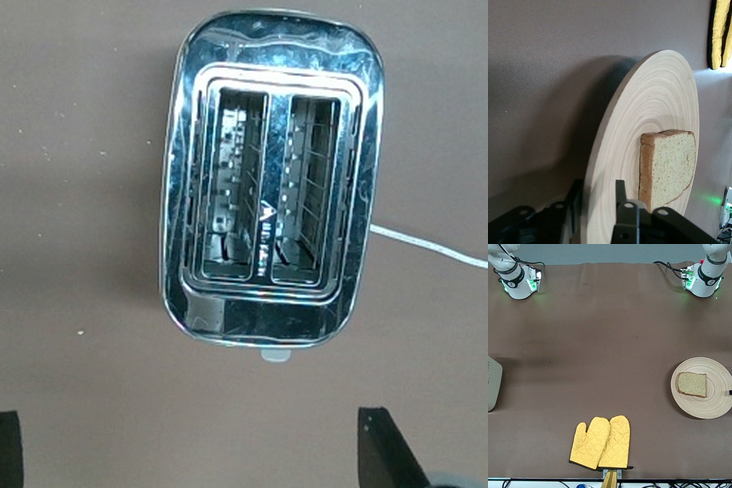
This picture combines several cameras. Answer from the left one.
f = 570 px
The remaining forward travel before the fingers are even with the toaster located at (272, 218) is 10.2 inches.
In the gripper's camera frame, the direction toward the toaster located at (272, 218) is up.
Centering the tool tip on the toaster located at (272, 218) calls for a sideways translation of 1.8 inches right.
